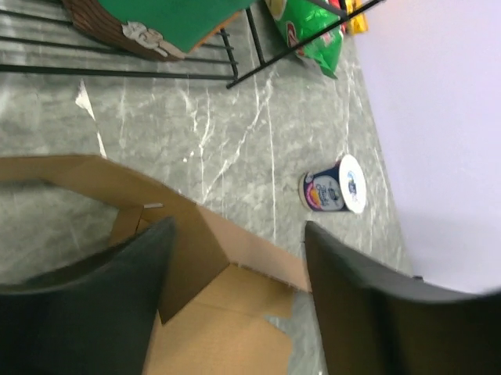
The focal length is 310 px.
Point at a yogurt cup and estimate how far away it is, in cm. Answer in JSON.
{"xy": [337, 187], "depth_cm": 35.2}
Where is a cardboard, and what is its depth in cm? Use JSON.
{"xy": [213, 331], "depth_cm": 26.5}
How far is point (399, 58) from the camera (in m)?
0.639
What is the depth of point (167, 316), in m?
0.166
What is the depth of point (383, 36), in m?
0.651
